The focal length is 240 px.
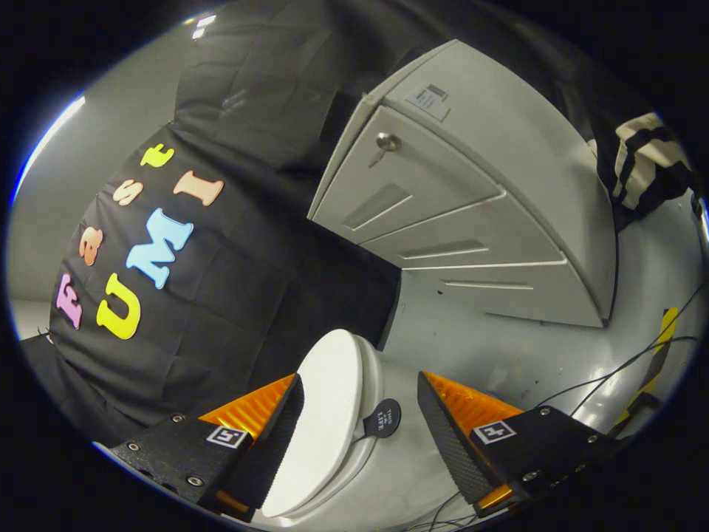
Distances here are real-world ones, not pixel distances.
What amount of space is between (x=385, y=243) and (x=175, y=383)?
3.457 ft

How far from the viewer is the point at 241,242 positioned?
0.945 metres

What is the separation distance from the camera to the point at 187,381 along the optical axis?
711 millimetres

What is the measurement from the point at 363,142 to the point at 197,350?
1.016 meters

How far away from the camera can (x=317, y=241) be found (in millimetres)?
1064

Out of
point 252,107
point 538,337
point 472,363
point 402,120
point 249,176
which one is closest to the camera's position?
point 402,120

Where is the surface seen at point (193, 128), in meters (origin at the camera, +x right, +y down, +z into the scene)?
(-0.888, -0.873, 0.881)

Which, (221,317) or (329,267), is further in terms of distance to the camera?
(329,267)

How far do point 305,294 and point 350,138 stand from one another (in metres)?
0.892

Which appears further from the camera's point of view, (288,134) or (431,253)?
(288,134)

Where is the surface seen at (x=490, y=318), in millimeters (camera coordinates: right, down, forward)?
(329, 145, 510)

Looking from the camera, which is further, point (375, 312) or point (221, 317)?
point (375, 312)

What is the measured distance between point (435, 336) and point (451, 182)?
2.082 feet

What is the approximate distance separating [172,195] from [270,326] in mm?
866

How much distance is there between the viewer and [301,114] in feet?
2.441

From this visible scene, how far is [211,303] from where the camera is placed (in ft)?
2.771

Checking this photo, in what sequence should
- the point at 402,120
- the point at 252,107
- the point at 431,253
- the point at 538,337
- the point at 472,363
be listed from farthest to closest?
the point at 252,107
the point at 472,363
the point at 538,337
the point at 431,253
the point at 402,120

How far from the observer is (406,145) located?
13.1cm

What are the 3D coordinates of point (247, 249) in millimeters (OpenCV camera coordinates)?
(-449, -83, 948)

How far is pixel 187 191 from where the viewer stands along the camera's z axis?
2.975 ft

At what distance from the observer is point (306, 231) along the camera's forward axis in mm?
1058

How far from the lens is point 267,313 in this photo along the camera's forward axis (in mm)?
913

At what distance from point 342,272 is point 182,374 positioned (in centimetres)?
89.0
